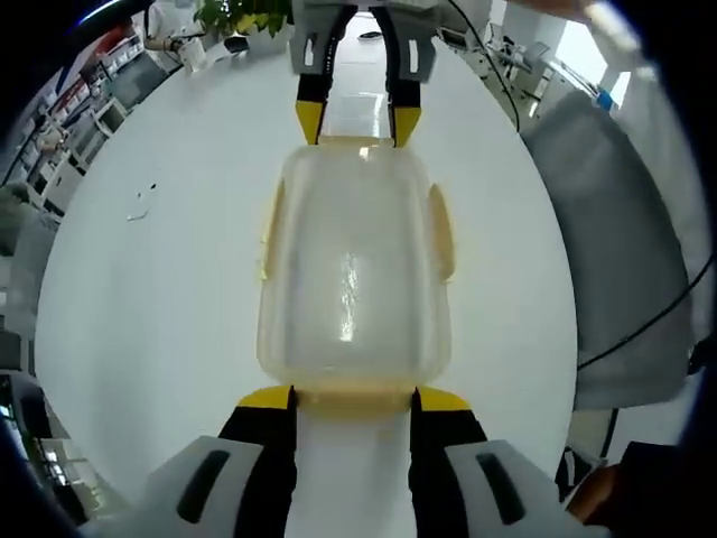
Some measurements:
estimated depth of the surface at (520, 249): 21.3 cm.
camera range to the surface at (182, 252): 21.6 cm.
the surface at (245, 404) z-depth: 8.2 cm.
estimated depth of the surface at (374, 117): 28.1 cm.
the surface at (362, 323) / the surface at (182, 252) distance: 21.6 cm.
